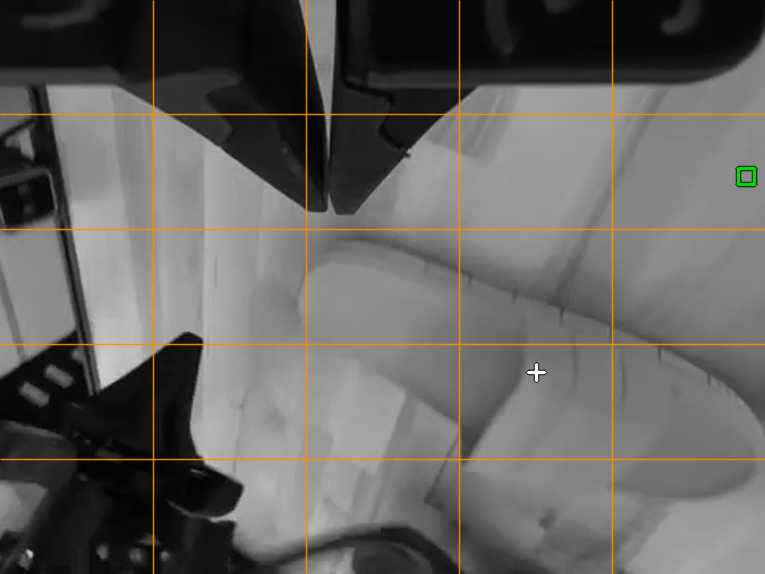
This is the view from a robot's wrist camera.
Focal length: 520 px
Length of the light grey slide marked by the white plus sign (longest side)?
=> roughly 26.6 centimeters
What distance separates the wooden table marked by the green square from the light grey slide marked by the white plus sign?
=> roughly 12.3 centimeters
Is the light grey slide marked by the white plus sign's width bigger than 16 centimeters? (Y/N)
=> N
